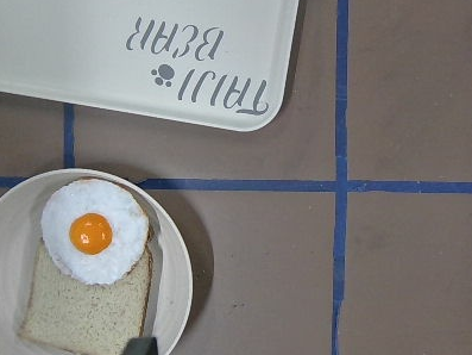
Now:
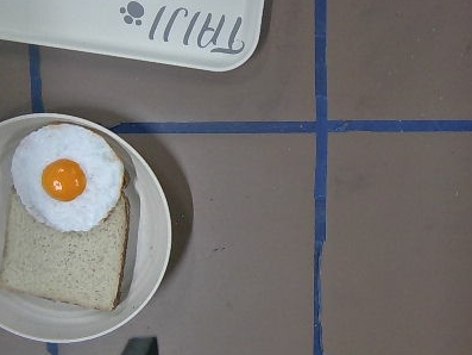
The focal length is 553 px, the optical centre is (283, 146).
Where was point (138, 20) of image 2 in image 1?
[168, 82]
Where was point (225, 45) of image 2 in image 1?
[249, 107]
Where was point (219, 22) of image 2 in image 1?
[245, 84]
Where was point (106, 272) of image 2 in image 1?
[127, 325]
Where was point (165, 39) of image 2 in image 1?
[193, 100]
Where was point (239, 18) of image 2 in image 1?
[264, 81]
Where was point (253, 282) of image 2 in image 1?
[271, 340]
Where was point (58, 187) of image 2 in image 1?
[85, 240]
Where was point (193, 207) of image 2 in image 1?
[214, 263]
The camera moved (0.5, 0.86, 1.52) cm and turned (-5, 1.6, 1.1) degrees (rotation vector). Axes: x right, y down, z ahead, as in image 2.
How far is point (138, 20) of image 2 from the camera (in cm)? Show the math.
Same point in image 1: (168, 82)
Lens distortion: small
Corrected for the turn = (168, 82) rotated by (5, -1.6, -1.1) degrees = (148, 34)
Parallax in y = 34 - 20 = 14 px
Pixels from centre = 34 - 146 = -112 px
Depth = (focal length * move down - pixels from centre * move ahead) / parallax = (553 * 0.86 - (-112) * 1.52) / 14 = (475.58 - (-170.24)) / 14 = 645.82 / 14 = 46.1 cm
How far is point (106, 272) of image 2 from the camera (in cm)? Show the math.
Same point in image 1: (127, 325)
Lens distortion: small
Corrected for the turn = (127, 325) rotated by (5, -1.6, -1.1) degrees = (117, 277)
Parallax in x = 117 - 106 = 11 px
Pixels from centre = 117 - 283 = -166 px
Depth = (focal length * move right - pixels from centre * move ahead) / parallax = (553 * 0.5 - (-166) * 1.52) / 11 = (276.5 - (-252.32)) / 11 = 528.82 / 11 = 48.1 cm
